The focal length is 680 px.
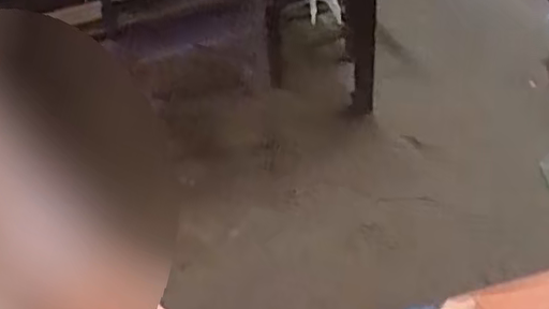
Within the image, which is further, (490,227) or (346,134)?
(346,134)

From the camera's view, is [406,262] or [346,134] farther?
[346,134]

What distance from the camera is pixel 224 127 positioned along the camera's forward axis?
172.0 cm

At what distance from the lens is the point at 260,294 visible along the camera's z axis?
4.895 ft

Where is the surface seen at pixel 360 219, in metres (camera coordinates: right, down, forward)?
(0.218, 0.163, 1.718)

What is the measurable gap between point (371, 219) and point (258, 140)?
0.353 metres

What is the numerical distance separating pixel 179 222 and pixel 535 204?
1.042 m

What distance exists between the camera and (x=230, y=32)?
63.33 inches

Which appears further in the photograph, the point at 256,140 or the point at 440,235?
the point at 256,140

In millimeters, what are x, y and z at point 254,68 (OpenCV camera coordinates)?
(-48, -212, 1685)

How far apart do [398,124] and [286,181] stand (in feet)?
1.346

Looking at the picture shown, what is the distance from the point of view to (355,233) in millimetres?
1723

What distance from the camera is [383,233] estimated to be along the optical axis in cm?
169.4

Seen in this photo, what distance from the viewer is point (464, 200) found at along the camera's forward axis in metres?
1.569

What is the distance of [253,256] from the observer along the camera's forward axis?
1.505m

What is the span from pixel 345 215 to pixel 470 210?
0.320 meters

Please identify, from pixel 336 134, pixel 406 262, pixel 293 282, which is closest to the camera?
pixel 293 282

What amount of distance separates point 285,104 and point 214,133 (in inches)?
8.21

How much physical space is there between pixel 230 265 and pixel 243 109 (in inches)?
16.98

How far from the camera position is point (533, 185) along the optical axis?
6.315 ft

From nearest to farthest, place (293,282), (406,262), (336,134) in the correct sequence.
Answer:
(293,282) → (406,262) → (336,134)

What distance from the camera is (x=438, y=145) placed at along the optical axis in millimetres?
1995

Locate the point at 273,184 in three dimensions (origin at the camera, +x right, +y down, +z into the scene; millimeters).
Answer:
(0, 76, 1791)
